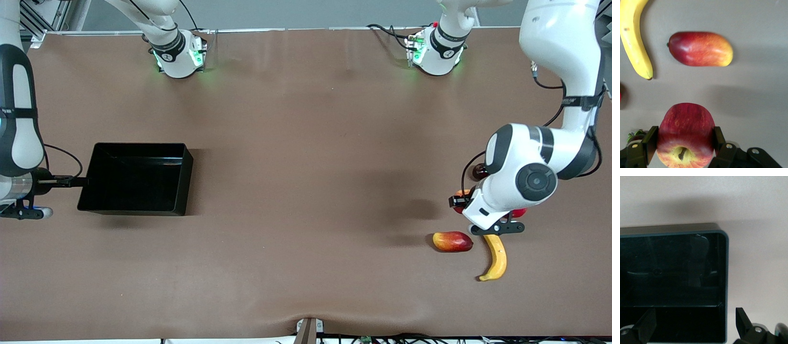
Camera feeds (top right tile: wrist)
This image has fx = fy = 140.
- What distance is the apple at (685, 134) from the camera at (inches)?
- Somewhere near 4.9 inches.
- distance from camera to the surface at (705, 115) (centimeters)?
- The surface at (705, 115) sits about 15.1 centimeters away.
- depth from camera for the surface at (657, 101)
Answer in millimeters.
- It's about 323 millimeters away.
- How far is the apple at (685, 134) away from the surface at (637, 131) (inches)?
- Roughly 10.8 inches.
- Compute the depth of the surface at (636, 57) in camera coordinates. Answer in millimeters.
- Somewhere near 264 millimeters.
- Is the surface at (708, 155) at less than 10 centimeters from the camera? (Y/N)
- N.
